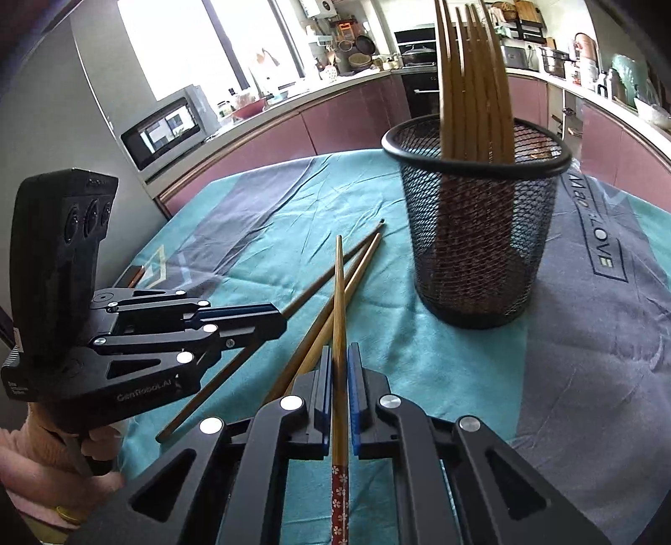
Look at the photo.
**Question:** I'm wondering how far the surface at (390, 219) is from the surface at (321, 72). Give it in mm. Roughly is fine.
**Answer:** 2286 millimeters.

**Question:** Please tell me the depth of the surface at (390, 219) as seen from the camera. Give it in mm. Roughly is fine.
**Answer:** 214 millimeters.

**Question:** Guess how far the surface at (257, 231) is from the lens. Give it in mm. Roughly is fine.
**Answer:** 268 millimeters.

